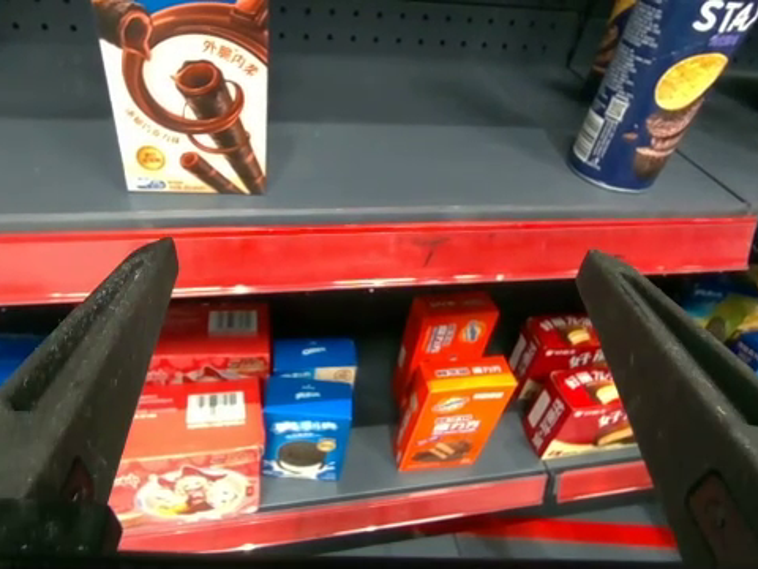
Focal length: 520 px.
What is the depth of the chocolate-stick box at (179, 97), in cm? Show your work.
Real size ≈ 8.5 cm
Opposite edges: (109, 97), (266, 97)
Size in pixels = 266 - 109 = 157 px
Depth = focal length · real size / size in pixels = 520 · 8.5 / 157 = 28.2 cm
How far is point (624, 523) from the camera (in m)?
0.989
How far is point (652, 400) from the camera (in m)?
0.096
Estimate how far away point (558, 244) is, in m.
0.355
